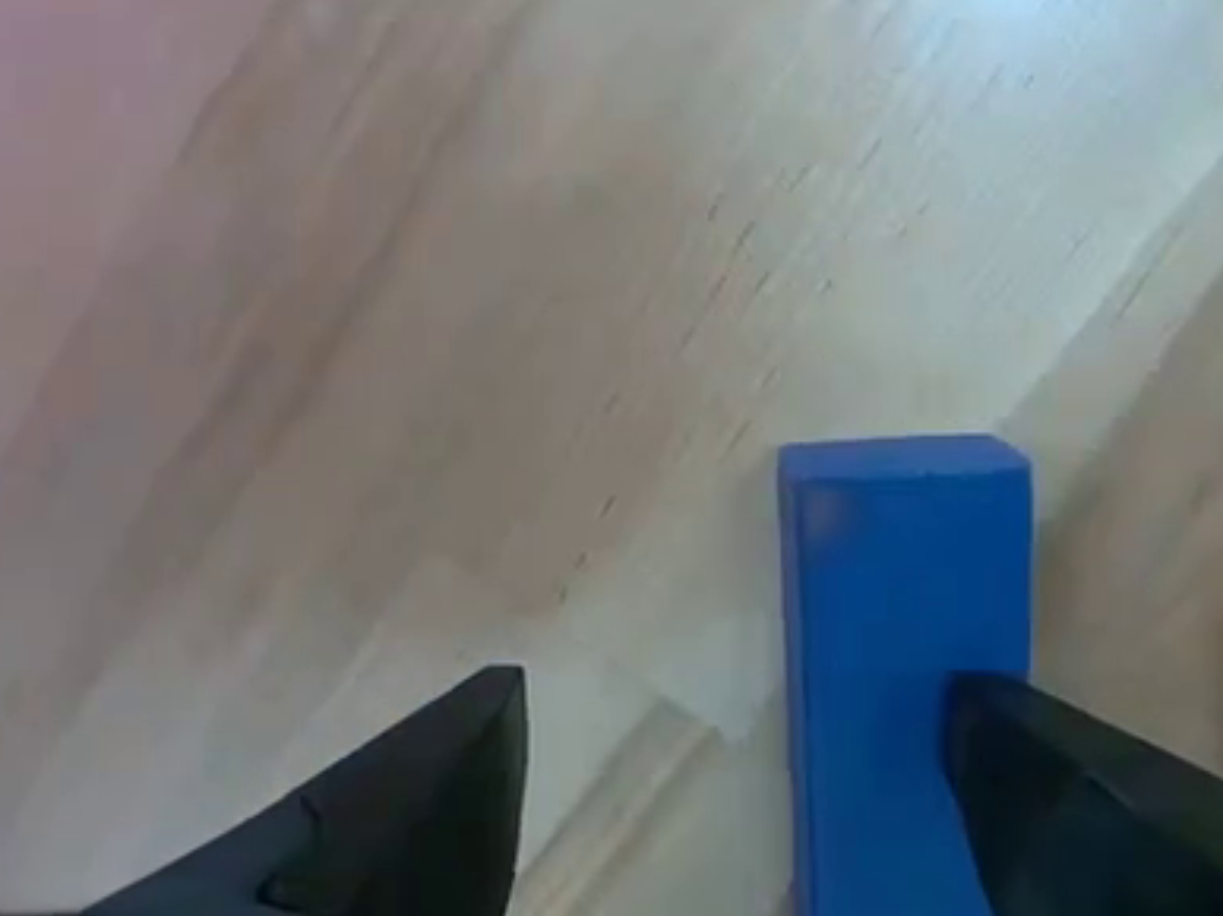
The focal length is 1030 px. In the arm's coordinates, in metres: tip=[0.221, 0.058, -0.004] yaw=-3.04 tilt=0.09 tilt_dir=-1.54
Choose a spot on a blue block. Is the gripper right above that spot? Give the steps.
Blue block: pixel (902, 737)
Spot straight below the gripper: (749, 686)
Gap right in the image ≈ 0.014 m
Gap up in the image ≈ 0.001 m
Image right, in the arm's axes = (cos(yaw), sin(yaw)) = (cos(-3.04), sin(-3.04)) = (-0.995, -0.101)
Image up, in the arm's axes = (-sin(yaw), cos(yaw)) = (0.101, -0.995)
Move = gap right × image right + gap up × image up = 0.014 × (-0.995, -0.101) + 0.001 × (0.101, -0.995) = (-0.014, -0.002) m
Target = tip + move = (0.221, 0.058) + (-0.014, -0.002) = (0.207, 0.056) m
Distance to move = √((-0.014)² + (-0.002)²) = 0.014 m
Lined up (within 0.02 m)? 0.014 < 0.02, so yes
